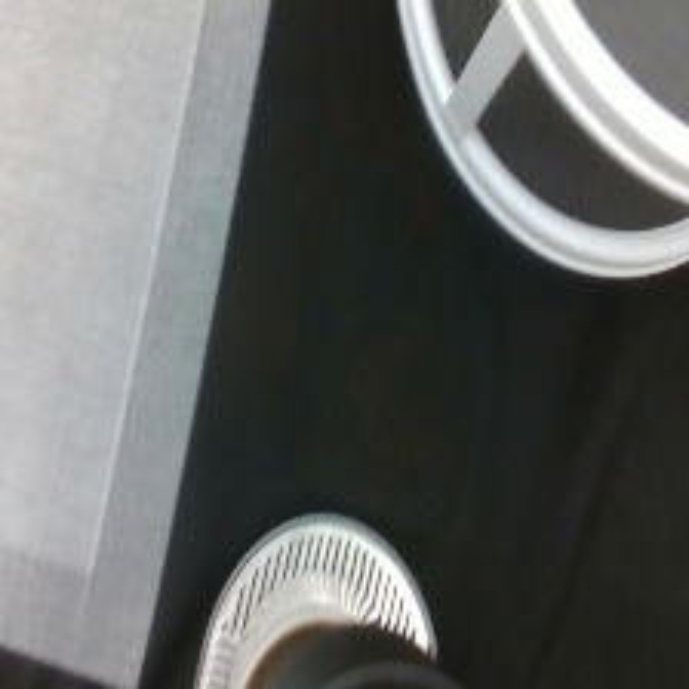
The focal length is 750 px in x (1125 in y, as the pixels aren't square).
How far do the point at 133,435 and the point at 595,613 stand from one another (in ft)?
1.039

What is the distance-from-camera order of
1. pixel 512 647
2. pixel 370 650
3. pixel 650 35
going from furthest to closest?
pixel 512 647, pixel 650 35, pixel 370 650

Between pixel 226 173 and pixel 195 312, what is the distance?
6.5 centimetres

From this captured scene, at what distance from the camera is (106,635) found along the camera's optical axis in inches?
18.75

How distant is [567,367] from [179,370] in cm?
26.2

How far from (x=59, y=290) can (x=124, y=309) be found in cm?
4.0

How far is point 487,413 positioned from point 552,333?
0.194 ft

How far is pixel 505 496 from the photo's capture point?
0.513 metres

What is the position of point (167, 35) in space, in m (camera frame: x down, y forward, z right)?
(-0.137, 0.503, -0.124)

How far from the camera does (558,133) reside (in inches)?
19.80

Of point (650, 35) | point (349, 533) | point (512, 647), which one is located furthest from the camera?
point (512, 647)

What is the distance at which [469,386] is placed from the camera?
1.686 ft

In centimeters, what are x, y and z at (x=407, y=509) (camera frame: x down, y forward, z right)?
(7.3, 50.4, 3.5)

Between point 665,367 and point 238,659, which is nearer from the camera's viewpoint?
point 238,659

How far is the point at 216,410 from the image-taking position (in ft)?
1.617

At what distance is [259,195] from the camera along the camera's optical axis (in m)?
0.504

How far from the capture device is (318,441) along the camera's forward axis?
0.499m

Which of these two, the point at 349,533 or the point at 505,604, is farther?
the point at 505,604

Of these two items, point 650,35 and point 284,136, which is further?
point 284,136

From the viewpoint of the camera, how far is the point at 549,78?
36.2cm

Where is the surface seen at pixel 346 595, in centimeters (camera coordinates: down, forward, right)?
(10.2, 46.3, -0.6)

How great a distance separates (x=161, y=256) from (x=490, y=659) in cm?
28.0

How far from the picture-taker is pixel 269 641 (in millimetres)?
385
